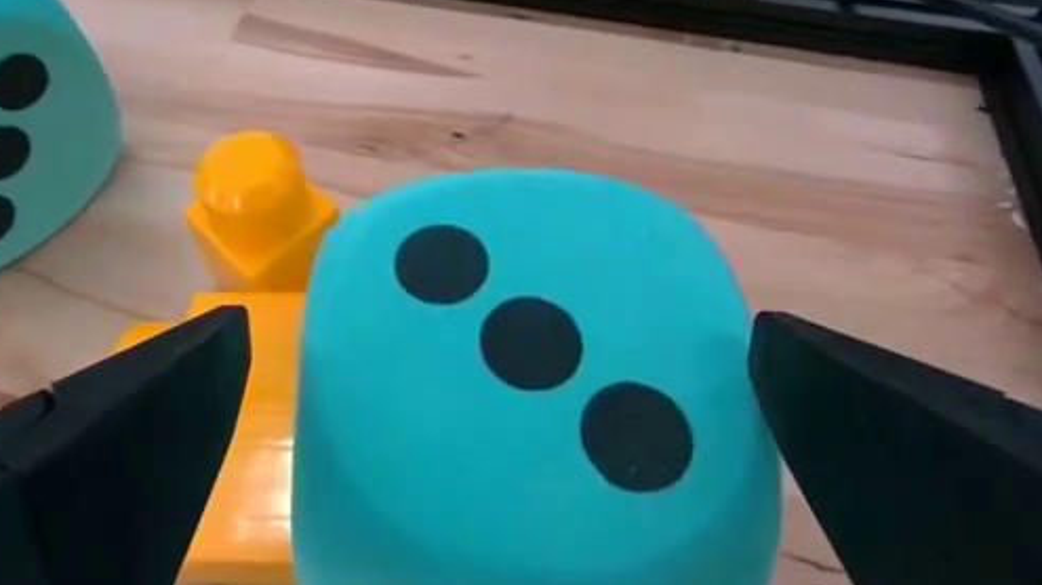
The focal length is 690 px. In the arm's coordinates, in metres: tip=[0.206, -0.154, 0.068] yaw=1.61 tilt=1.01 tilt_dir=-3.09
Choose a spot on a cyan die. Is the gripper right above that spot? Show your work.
Cyan die: at (535, 388)
Going straight down, the gripper lands at: (504, 340)
Offset right in the picture ≈ 0.005 m
Offset up in the picture ≈ -0.008 m
Picture right, in the arm's axes = (cos(yaw), sin(yaw)) = (cos(1.61), sin(1.61)) = (-0.039, 0.999)
Picture up, in the arm's axes = (-sin(yaw), cos(yaw)) = (-0.999, -0.039)
Move = offset right · picture right + offset up · picture up = 0.005 · (-0.039, 0.999) + (-0.008) · (-0.999, -0.039) = (0.008, 0.005) m
New position = tip + move = (0.206, -0.154) + (0.008, 0.005) = (0.214, -0.149) m
Length of the move = √(0.008² + 0.005²) = 0.009 m
Lined up (within 0.02 m)? 0.009 < 0.02, so yes
